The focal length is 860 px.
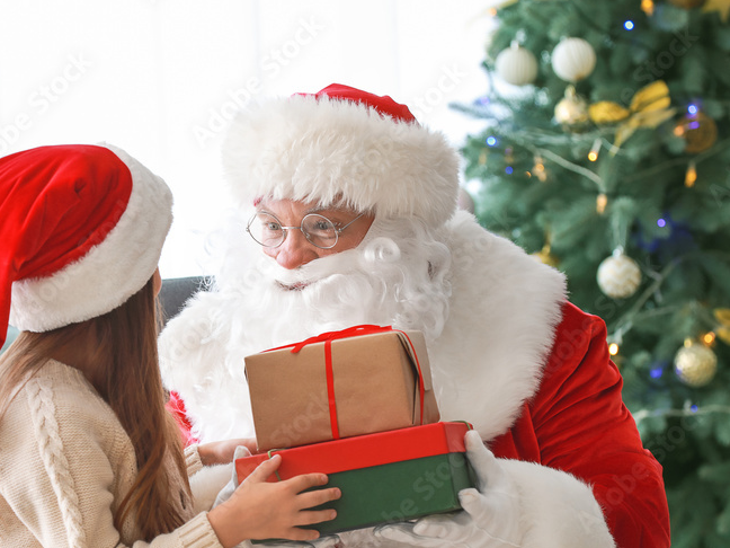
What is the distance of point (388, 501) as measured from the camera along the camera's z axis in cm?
109

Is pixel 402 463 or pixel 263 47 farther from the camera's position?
pixel 263 47

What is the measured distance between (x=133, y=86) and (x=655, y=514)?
2.51 m

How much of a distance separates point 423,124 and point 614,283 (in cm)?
118

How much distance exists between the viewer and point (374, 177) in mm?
1566

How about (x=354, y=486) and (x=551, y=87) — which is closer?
(x=354, y=486)

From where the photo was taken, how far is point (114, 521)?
45.1 inches

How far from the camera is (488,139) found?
2.93 meters

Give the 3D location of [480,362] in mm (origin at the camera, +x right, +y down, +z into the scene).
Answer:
(209, 161, 1574)

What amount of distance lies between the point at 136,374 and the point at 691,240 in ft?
6.86

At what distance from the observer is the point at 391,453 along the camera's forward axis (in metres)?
1.08

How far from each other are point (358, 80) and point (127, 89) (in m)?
0.95

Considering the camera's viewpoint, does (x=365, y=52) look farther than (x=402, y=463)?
Yes

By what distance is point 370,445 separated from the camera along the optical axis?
1.08 metres

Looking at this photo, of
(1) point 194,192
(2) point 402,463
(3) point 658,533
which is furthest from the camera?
(1) point 194,192

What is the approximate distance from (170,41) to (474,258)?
206 cm

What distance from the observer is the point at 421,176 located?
1.63 metres

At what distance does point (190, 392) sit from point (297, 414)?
647mm

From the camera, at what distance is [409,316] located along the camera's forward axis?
1586mm

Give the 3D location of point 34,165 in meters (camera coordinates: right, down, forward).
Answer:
(-0.43, -0.14, 1.11)

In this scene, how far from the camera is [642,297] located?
278 centimetres

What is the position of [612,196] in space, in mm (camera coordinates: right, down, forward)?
(776, -241, 2764)

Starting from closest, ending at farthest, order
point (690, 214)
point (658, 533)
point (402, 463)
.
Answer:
point (402, 463), point (658, 533), point (690, 214)
